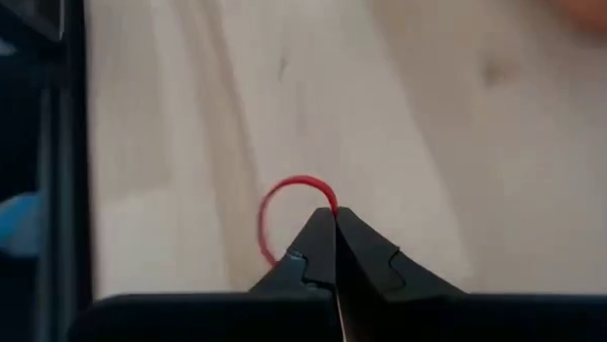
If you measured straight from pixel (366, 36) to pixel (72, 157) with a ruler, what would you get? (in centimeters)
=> 19.1 cm
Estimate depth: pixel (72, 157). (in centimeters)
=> 19.8 cm
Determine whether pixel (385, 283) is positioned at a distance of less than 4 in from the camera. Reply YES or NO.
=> YES
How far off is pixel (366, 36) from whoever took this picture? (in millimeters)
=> 199 mm
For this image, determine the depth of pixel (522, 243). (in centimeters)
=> 15.8 cm
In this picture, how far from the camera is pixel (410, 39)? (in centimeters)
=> 19.5 cm
